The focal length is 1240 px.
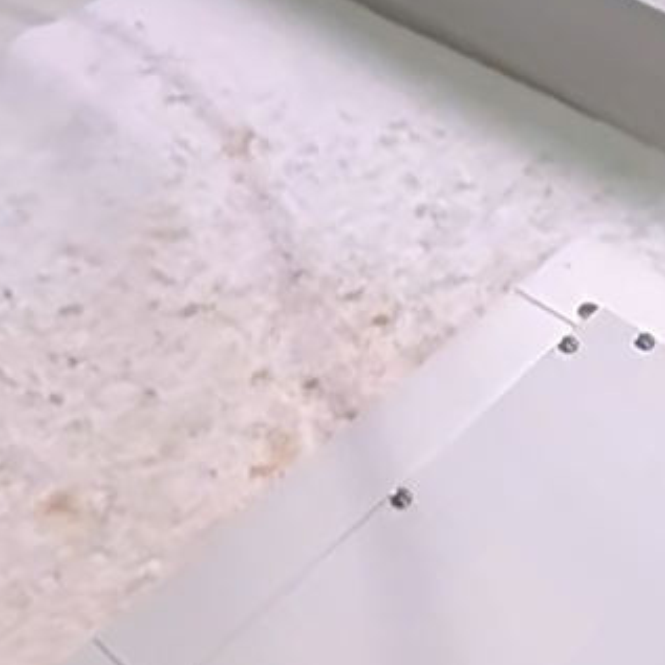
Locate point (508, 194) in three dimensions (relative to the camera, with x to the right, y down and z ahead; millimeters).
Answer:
(67, -53, 470)

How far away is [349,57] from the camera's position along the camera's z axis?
534 mm

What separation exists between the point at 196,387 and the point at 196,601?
8.8 centimetres

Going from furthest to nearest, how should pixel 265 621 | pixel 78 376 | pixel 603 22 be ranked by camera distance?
pixel 603 22 > pixel 78 376 > pixel 265 621

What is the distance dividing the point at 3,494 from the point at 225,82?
0.214 meters

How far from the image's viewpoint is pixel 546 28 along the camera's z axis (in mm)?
480

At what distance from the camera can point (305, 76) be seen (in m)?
0.525

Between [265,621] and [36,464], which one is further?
[36,464]

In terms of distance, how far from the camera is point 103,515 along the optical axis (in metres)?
0.376

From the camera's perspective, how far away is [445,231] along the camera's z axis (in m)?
0.456

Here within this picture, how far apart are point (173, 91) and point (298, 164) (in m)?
0.071

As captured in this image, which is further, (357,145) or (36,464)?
(357,145)

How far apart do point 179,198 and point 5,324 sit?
0.272 feet

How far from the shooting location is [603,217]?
460 millimetres

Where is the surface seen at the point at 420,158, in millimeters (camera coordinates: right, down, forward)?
(35, -68, 486)

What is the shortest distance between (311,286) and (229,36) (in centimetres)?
16.1

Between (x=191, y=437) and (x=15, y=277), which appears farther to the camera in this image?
(x=15, y=277)

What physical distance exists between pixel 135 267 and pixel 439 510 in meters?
0.159

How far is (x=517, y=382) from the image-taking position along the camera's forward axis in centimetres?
38.5

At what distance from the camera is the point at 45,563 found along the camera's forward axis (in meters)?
0.366

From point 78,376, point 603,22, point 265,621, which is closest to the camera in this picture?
point 265,621

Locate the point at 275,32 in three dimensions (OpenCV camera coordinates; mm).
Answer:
(-24, -132, 550)

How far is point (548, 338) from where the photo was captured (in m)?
0.397
